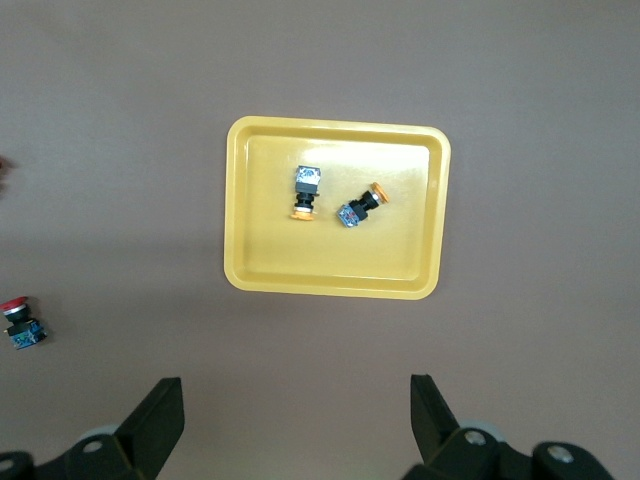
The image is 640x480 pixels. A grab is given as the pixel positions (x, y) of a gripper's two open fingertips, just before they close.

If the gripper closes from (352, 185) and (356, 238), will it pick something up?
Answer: Yes

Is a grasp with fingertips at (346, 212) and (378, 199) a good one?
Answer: No

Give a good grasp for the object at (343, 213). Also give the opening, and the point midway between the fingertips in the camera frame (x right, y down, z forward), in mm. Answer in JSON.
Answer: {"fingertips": [[352, 192], [372, 220]], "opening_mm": 53, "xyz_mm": [62, -55, 604]}

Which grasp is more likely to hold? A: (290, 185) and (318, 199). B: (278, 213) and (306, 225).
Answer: A

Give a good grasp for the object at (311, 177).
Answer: [[290, 191], [323, 195]]

